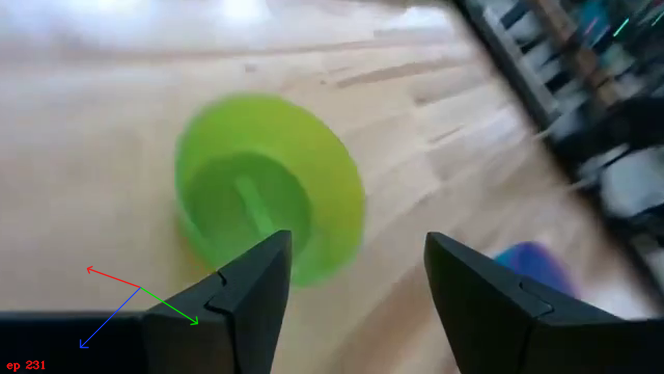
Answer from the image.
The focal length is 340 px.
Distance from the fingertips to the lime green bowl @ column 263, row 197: 6 inches.
